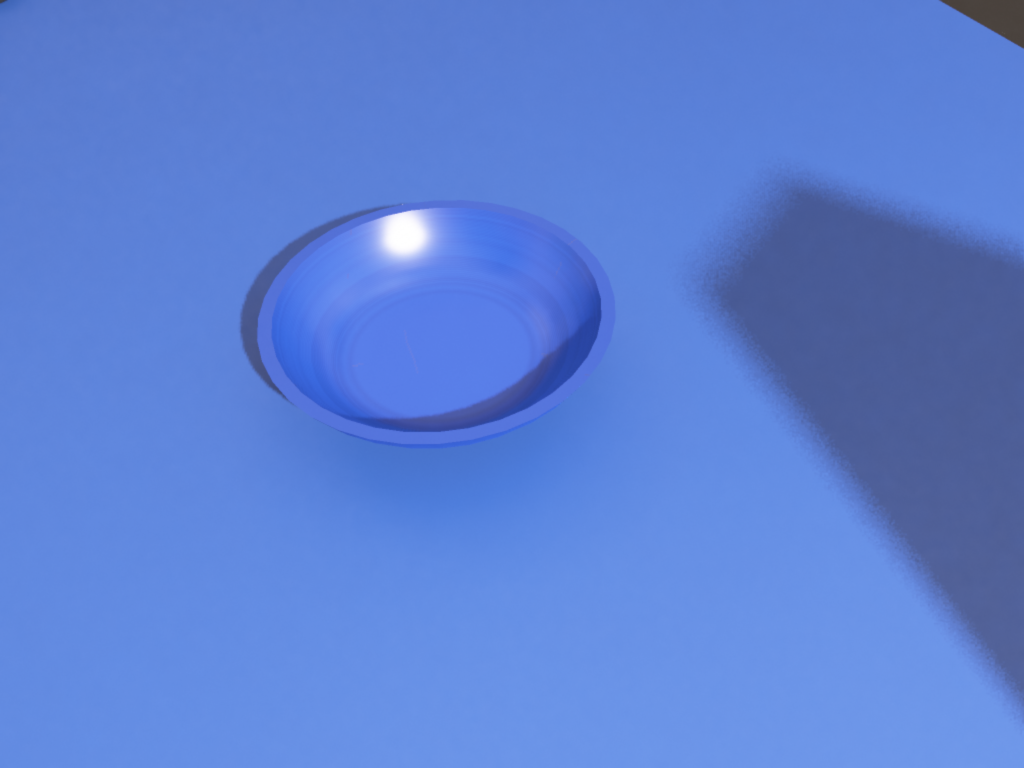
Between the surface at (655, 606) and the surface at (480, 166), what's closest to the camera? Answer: the surface at (655, 606)
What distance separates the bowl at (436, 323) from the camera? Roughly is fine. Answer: It's 24 cm away.
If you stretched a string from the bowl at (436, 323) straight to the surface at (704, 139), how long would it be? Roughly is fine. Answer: About 11 cm.
